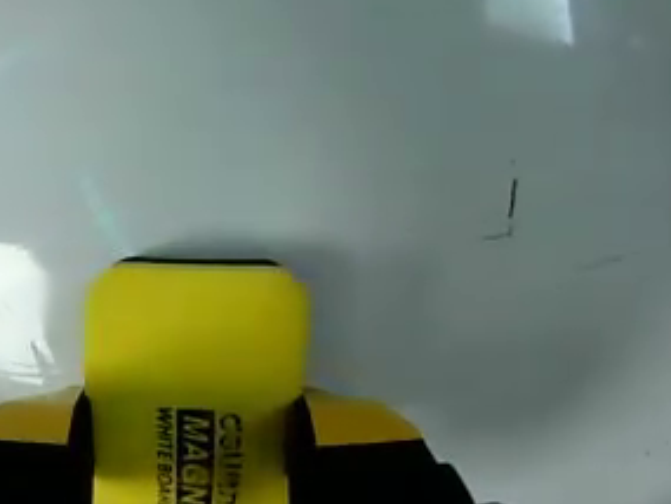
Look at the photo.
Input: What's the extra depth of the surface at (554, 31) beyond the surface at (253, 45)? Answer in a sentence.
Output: From the viewpoint, the surface at (554, 31) is farther than the surface at (253, 45) by approximately 2.2 cm.
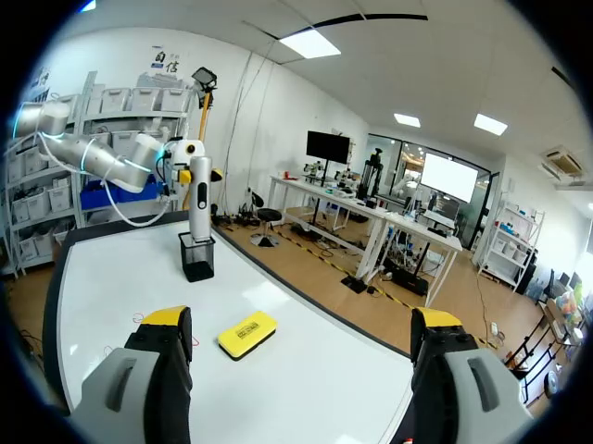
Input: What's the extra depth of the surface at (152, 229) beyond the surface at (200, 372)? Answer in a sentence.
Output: From the viewpoint, the surface at (152, 229) is farther than the surface at (200, 372) by approximately 34.8 cm.
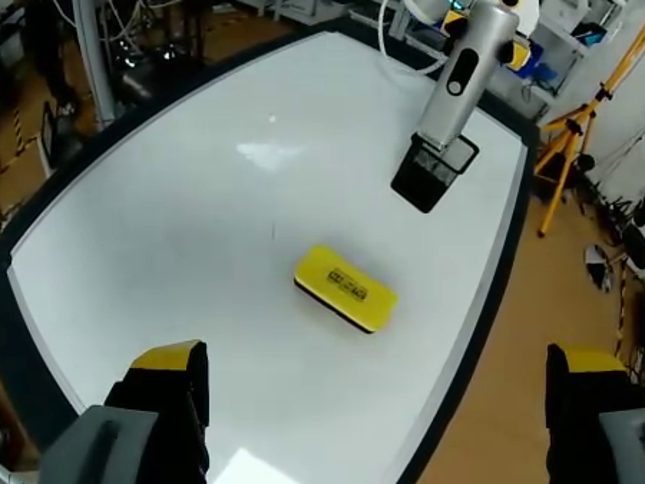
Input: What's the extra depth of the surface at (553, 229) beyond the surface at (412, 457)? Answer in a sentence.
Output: From the viewpoint, the surface at (553, 229) is farther than the surface at (412, 457) by approximately 124.9 cm.
